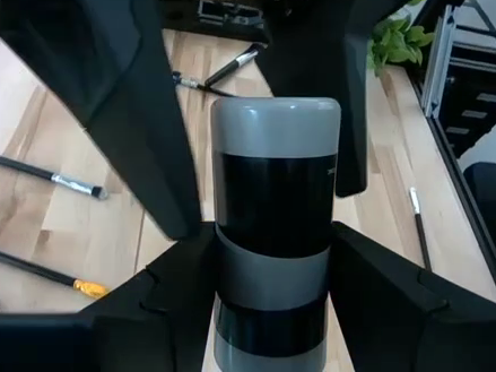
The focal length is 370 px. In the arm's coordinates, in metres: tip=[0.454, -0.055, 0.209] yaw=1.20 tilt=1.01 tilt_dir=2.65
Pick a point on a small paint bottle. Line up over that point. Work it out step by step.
Small paint bottle: at (278, 225)
Spot straight below the gripper: (273, 235)
Error right in the image ≈ -0.006 m
Error up in the image ≈ -0.010 m, ignoring height (the point only appears above the landing spot because of the viewpoint)
Image right, in the arm's axes = (cos(yaw), sin(yaw)) = (cos(1.20), sin(1.20)) = (0.362, 0.932)
Image up, in the arm's axes = (-sin(yaw), cos(yaw)) = (-0.932, 0.362)
Move = error right · image right + error up · image up = -0.006 · (0.362, 0.932) + (-0.010) · (-0.932, 0.362) = (0.007, -0.009) m
Goal = tip + move = (0.454, -0.055) + (0.007, -0.009) = (0.461, -0.064) m
Distance to move = √(0.007² + (-0.009)²) = 0.011 m
Lined up before the move (within 0.02 m)? 0.011 < 0.02, so yes
